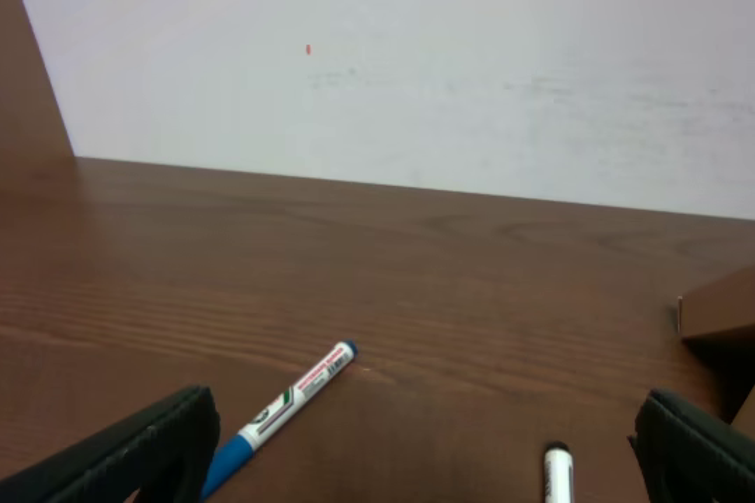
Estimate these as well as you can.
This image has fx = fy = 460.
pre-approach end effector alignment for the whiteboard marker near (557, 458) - Right 77 mm, down 148 mm
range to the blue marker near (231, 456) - 255 mm
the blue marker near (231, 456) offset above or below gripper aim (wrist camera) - Down 144 mm
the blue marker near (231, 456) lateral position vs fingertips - Left 108 mm
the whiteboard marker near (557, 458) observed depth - 259 mm
